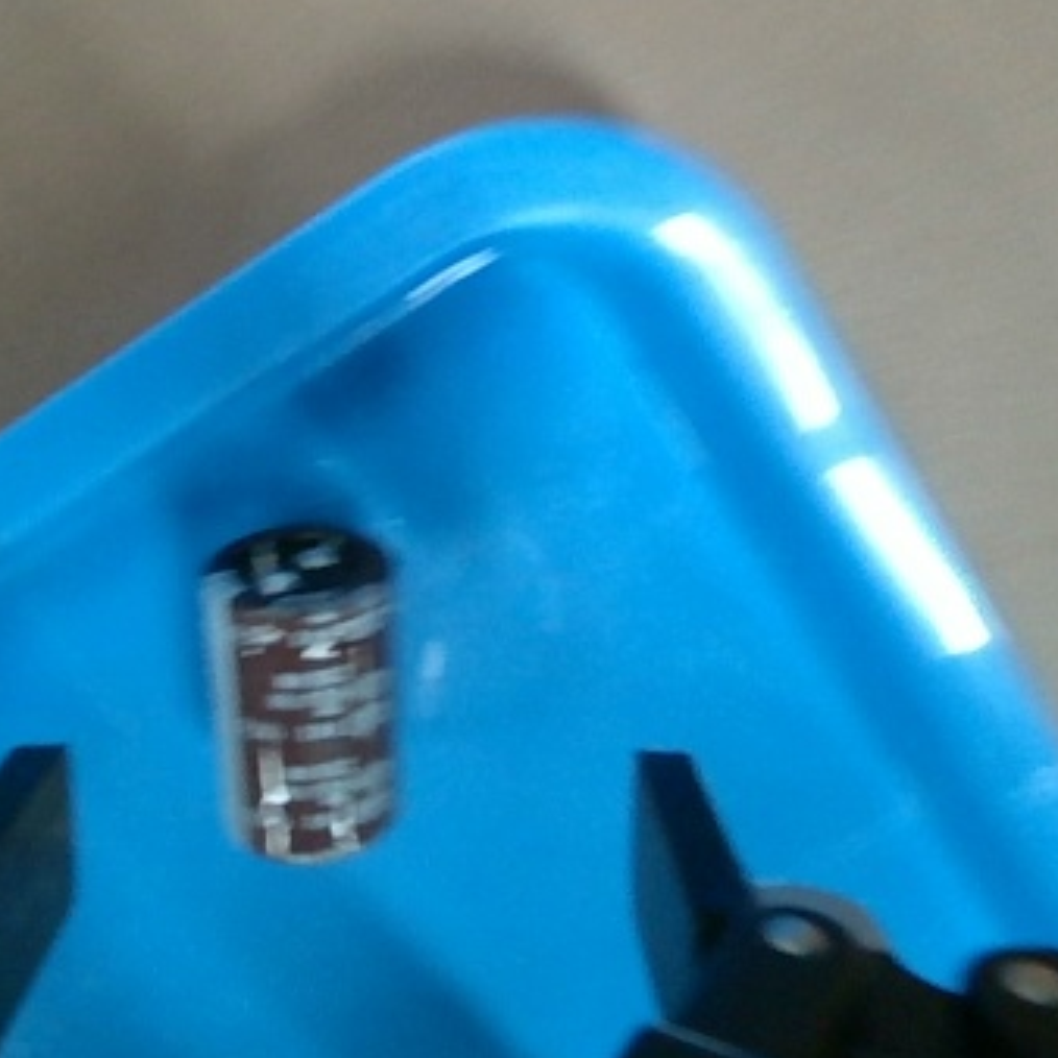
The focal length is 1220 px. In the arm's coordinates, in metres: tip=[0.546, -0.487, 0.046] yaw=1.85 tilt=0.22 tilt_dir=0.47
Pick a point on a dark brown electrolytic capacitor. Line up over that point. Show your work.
Dark brown electrolytic capacitor: at (298, 690)
Going straight down, the gripper lands at: (352, 730)
Offset right in the image ≈ -0.008 m
Offset up in the image ≈ 0.009 m
Image right, in the arm's axes = (cos(yaw), sin(yaw)) = (cos(1.85), sin(1.85)) = (-0.276, 0.961)
Image up, in the arm's axes = (-sin(yaw), cos(yaw)) = (-0.961, -0.276)
Move = offset right × image right + offset up × image up = -0.008 × (-0.276, 0.961) + 0.009 × (-0.961, -0.276) = (-0.006, -0.010) m
New position = tip + move = (0.546, -0.487) + (-0.006, -0.010) = (0.540, -0.497) m
Length of the move = √((-0.006)² + (-0.010)²) = 0.012 m
Already lined up (within 0.02 m)? 0.012 < 0.02, so yes
